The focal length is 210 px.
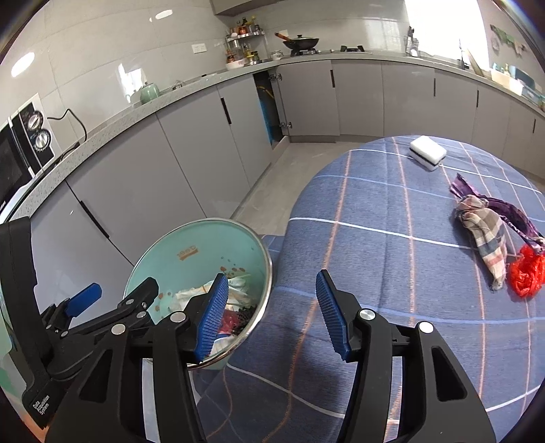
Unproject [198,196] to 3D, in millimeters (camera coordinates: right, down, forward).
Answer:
(-312, -120, 880)

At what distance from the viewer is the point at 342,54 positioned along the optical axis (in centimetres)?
107.8

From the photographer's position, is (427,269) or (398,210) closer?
(427,269)

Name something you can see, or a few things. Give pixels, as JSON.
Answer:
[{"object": "plaid rag", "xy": [484, 235]}]

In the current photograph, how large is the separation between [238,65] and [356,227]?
1.649 m

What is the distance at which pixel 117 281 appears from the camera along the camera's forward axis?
0.546m

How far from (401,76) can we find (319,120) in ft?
2.619

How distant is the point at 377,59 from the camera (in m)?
0.996

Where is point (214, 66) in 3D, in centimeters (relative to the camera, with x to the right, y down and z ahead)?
(-49.4, -140.3, 144.9)

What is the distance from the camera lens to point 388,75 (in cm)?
105.5

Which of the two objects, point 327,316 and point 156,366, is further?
point 327,316

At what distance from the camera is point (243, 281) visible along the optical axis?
0.353 metres

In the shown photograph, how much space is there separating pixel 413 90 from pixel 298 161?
1.111m

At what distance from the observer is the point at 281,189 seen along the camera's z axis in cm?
135.3

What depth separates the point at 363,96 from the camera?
4.189 ft

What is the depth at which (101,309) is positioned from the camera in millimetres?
479

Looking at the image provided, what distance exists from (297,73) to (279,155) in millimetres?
711

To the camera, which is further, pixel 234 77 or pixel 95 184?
pixel 234 77
